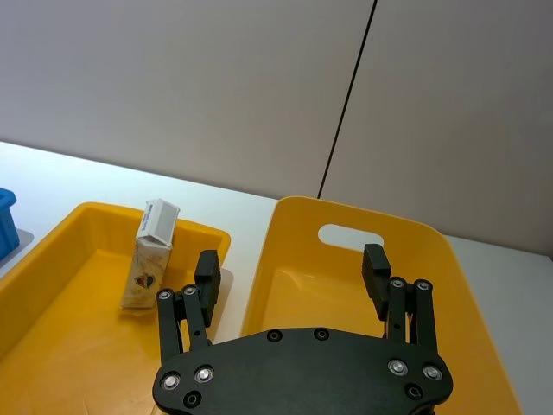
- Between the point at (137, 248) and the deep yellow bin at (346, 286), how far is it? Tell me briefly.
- Just about 26.8 centimetres.
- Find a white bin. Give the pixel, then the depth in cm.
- I can't spot any white bin.
